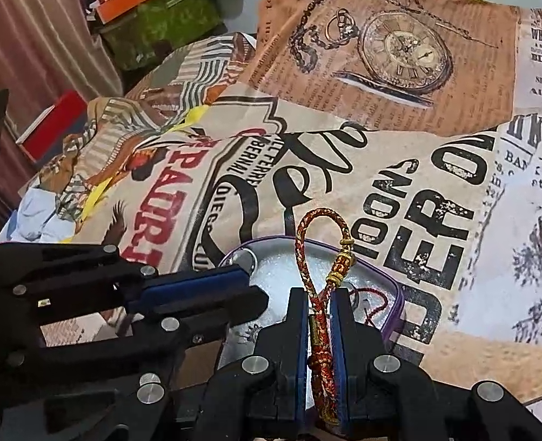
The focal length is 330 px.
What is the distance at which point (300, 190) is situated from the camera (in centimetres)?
24.5

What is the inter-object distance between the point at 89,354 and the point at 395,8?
50.7 cm

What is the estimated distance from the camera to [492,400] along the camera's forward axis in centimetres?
5.5

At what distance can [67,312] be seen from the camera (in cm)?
12.5

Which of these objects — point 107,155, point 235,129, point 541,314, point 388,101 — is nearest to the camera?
point 541,314

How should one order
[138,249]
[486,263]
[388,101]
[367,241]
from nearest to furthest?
[486,263] → [367,241] → [138,249] → [388,101]

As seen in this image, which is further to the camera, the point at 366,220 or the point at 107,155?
the point at 107,155

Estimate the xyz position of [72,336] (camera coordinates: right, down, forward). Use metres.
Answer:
(-0.157, 0.089, 0.217)

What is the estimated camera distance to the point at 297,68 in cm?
39.7

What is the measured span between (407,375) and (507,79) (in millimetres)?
452

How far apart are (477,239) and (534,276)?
4.3 centimetres

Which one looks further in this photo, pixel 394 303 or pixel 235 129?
pixel 235 129

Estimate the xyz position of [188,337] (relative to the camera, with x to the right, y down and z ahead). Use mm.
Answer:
(-32, 43, 117)

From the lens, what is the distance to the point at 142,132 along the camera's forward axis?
0.755 meters

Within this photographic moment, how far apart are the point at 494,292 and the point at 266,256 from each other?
13.2cm

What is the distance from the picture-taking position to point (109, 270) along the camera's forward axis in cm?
13.9

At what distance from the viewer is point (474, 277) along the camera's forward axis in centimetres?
15.8

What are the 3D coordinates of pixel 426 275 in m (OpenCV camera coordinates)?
(0.085, 0.031, 0.169)

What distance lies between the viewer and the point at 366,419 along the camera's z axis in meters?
0.065

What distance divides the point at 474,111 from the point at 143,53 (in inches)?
57.56

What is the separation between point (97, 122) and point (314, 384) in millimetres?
958

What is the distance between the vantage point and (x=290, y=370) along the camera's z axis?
7.9 centimetres
